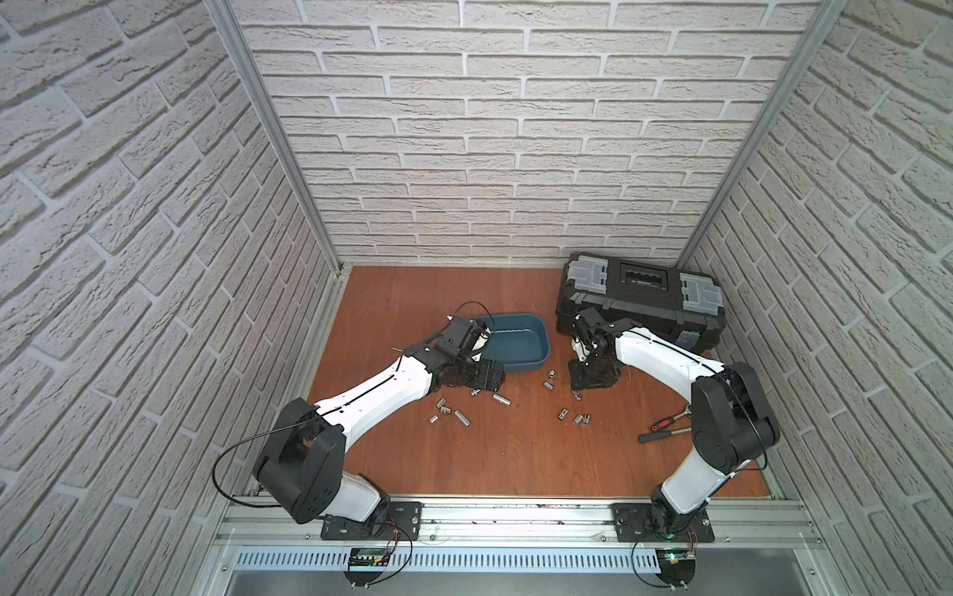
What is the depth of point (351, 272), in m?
1.217
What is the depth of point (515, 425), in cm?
89.4
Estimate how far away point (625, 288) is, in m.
0.948
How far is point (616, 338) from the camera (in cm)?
65.3
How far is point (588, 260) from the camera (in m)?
1.001
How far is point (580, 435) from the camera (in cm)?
87.8
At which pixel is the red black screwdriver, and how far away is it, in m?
(661, 429), 0.876 m
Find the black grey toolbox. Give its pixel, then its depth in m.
(673, 301), 0.912 m
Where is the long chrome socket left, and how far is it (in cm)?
(460, 415), 89.7 cm
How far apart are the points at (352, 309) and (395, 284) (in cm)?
15.9
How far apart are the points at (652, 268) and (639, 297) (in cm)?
11.2
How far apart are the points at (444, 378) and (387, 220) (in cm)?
68.4
